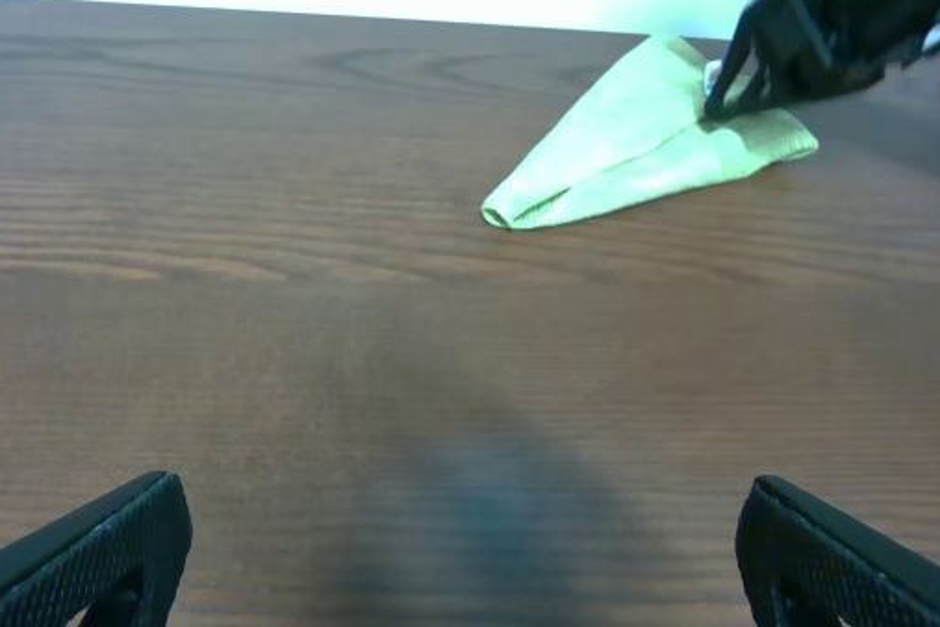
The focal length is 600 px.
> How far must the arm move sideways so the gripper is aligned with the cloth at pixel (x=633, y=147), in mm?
right: 117 millimetres
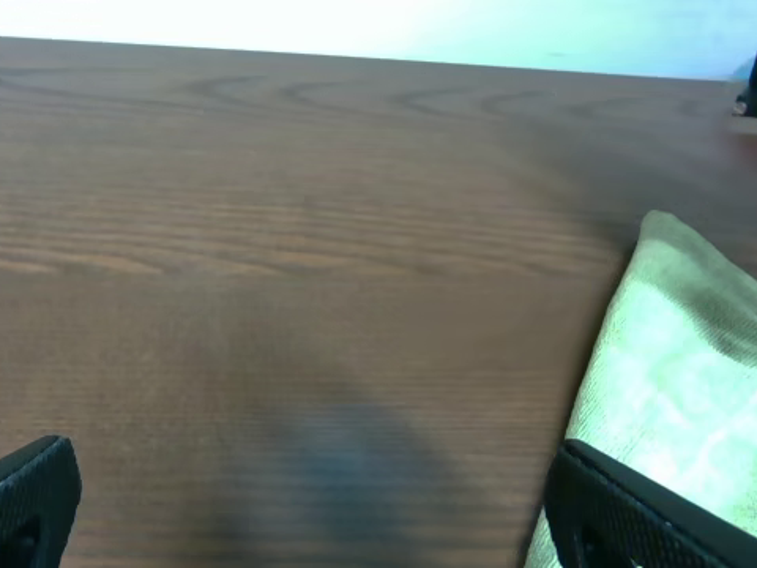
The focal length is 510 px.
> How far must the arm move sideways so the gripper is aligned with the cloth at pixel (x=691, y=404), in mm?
right: 214 millimetres
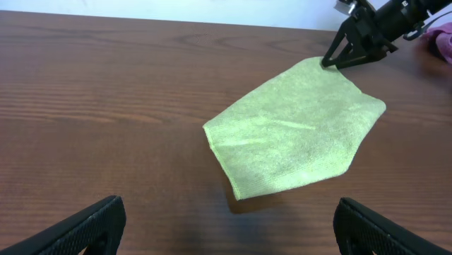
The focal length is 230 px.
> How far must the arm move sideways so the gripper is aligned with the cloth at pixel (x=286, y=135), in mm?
right: 80 millimetres
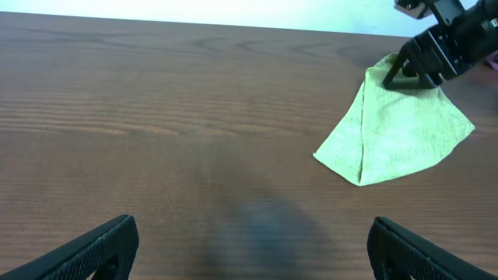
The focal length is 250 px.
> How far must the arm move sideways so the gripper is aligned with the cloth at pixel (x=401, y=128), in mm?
right: 219 millimetres
